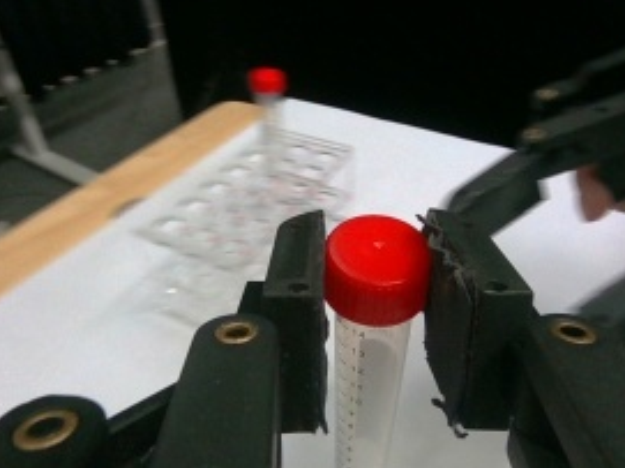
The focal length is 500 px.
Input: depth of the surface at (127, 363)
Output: 32.6 cm, roughly.
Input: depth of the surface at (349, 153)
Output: 38.6 cm, roughly.
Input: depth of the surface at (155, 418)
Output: 6.9 cm, roughly.
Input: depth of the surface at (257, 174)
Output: 36.8 cm, roughly.
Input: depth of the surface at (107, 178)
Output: 53.9 cm, roughly.
